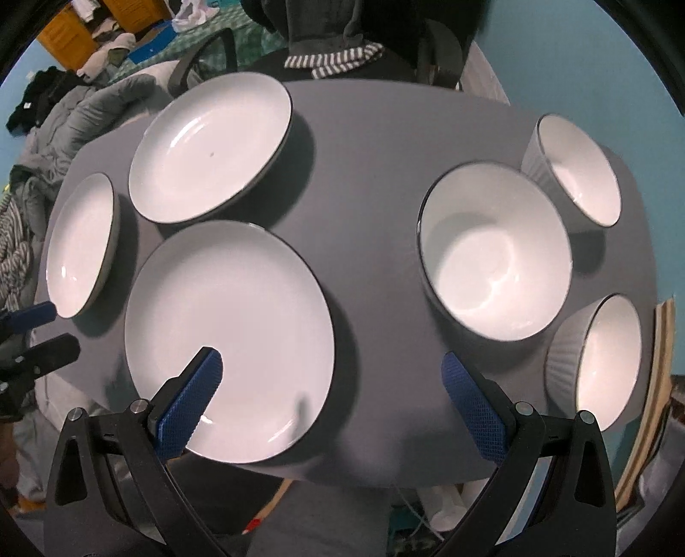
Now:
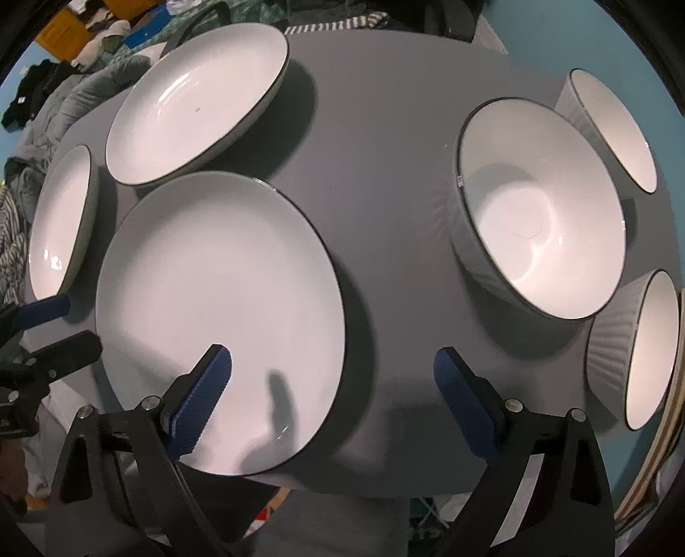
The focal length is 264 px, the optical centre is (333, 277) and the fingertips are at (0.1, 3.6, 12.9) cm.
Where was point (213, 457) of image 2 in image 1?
[218, 455]
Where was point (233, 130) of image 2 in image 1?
[248, 185]
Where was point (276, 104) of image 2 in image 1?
[282, 157]
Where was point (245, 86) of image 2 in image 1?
[254, 136]
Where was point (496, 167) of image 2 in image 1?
[462, 215]
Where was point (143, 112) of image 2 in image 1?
[161, 151]
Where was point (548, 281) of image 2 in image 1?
[502, 310]
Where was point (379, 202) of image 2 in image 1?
[365, 246]
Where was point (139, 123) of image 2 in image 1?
[158, 162]
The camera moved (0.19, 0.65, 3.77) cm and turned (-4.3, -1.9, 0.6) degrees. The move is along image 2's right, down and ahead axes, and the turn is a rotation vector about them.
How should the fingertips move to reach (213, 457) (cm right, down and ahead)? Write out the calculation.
In image 1: (218, 455)
Lens distortion: noticeable, but triangulation still works here
Without the rotation = (218, 455) rotated by (4.3, 1.9, -0.6) degrees = (235, 426)
Shift in y = 426 - 457 = -31 px
Pixels from centre = 426 - 277 = 149 px
Depth = (focal length · move down - pixels from centre · move ahead) / shift = (264 · 0.65 - 149 · 3.77) / (-31) = (171.6 - 561.73) / (-31) = -390.13 / (-31) = 12.6 cm
Right of the camera ≈ -7.6 cm
Down from the camera ≈ 11.4 cm
Offset = (right, down, depth) - fingertips = (-7.6, 11.4, 12.6) - (0.1, 3.6, 12.9) = (-7.7, 7.8, -0.3) cm
Between the fingers? no
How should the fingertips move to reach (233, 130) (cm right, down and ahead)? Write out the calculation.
In image 1: (248, 185)
Lens distortion: too large to triangulate
Depth ≈ 11.9 cm
Right of the camera ≈ -5.4 cm
Down from the camera ≈ -8.0 cm
Offset = (right, down, depth) - fingertips = (-5.4, -8.0, 11.9) - (0.1, 3.6, 12.9) = (-5.5, -11.6, -1.0) cm
Between the fingers? no
